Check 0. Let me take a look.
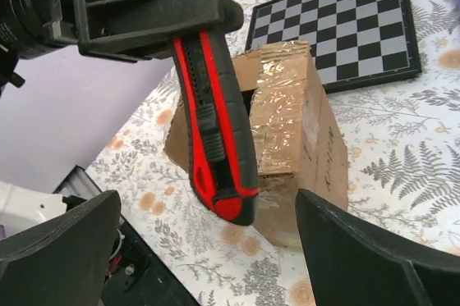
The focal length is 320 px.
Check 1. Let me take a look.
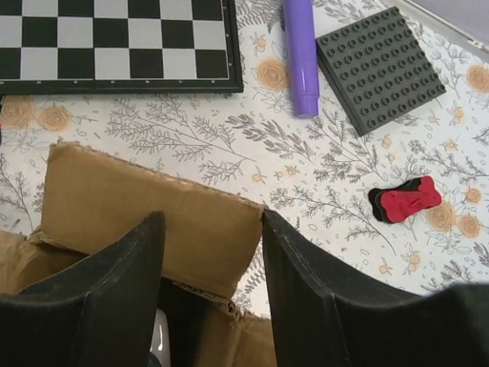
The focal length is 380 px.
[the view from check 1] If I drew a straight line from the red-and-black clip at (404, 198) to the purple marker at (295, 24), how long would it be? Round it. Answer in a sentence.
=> A straight line from the red-and-black clip at (404, 198) to the purple marker at (295, 24) would be 23 cm long.
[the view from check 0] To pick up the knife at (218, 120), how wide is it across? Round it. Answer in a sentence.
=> The estimated width of the knife at (218, 120) is 3 cm.
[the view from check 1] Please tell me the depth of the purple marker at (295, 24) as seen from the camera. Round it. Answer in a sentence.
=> The purple marker at (295, 24) appears at a camera distance of 43 cm.
